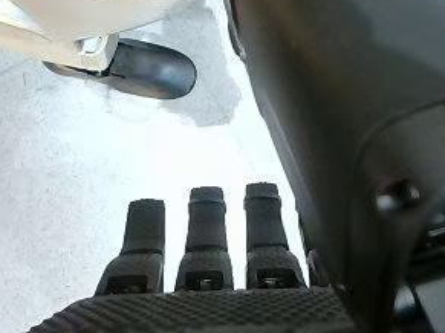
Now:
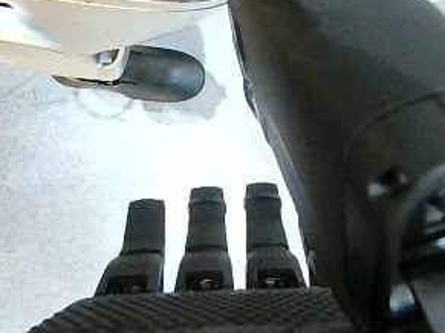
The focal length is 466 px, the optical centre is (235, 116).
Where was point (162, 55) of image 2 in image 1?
[154, 51]
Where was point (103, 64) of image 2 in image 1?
[86, 52]
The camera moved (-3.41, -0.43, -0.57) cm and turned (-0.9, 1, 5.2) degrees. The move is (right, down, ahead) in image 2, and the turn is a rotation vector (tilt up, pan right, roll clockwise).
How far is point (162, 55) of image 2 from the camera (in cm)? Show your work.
In image 1: (154, 51)
Lens distortion: small
Corrected for the turn = (154, 51) rotated by (0.9, -1, -5.2) degrees = (139, 51)
Shift in x = 139 - 162 = -23 px
Pixels from centre = 139 - 235 = -96 px
Depth = (focal length * move right - pixels from centre * move ahead) / shift = (466 * (-3.41) - (-96) * (-0.57)) / (-23) = (-1589.06 - 54.72) / (-23) = -1643.78 / (-23) = 71.5 cm
